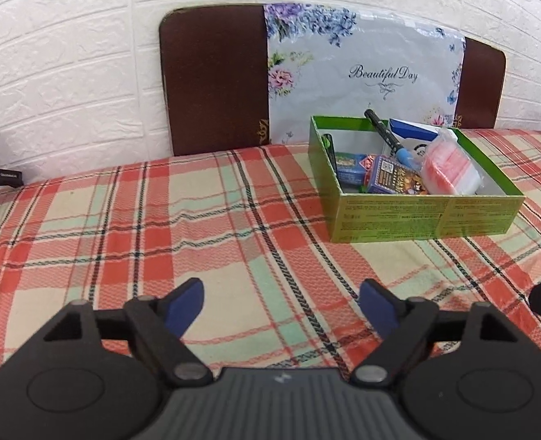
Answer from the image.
| sensor-to-rectangular green cardboard box near (x=426, y=220) distance | 12.7 inches |
| the floral plastic sheet near (x=370, y=66) distance from viewpoint | 19.9 inches |
| viewer distance to the blue barrel near (x=389, y=138) | 16.1 inches |
| the point at (x=500, y=297) camera range | 10.5 inches |
| the white embossed brick-pattern wall near (x=63, y=50) depth value | 14.0 inches |
